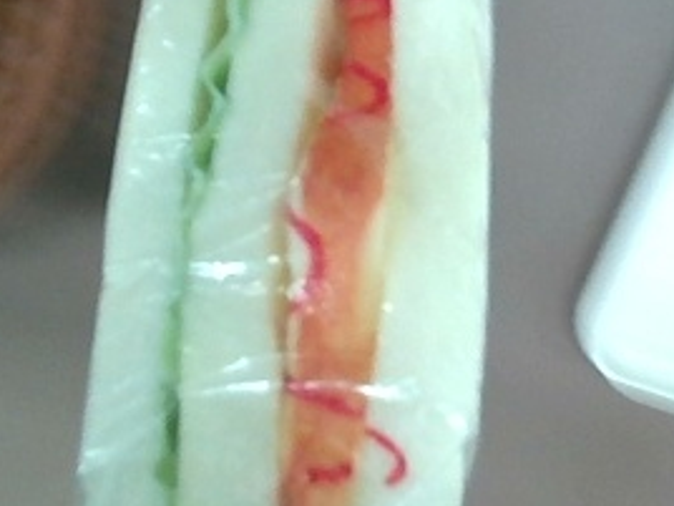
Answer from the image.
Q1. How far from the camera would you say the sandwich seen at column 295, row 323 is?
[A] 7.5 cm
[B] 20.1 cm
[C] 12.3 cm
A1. C

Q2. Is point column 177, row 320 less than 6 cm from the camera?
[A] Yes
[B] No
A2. B

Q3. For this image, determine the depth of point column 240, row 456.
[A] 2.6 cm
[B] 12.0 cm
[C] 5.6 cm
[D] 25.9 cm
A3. B

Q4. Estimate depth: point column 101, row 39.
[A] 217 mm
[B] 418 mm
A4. B

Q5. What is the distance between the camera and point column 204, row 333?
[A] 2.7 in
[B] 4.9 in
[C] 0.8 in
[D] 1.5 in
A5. B

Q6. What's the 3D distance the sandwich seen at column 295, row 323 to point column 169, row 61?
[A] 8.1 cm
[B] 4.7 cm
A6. B

